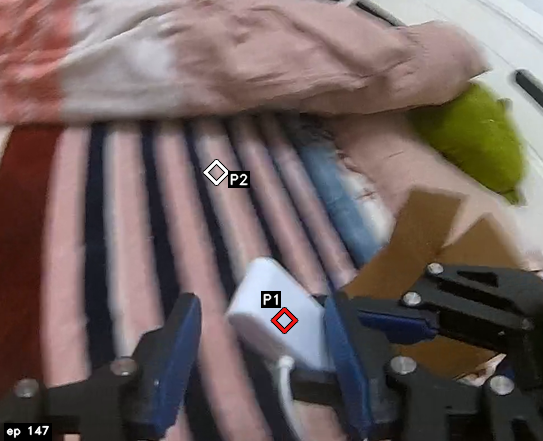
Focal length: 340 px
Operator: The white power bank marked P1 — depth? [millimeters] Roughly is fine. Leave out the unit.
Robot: 115
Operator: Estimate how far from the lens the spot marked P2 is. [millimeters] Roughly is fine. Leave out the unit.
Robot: 457
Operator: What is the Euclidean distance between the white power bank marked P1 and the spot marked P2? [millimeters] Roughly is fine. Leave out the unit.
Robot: 365
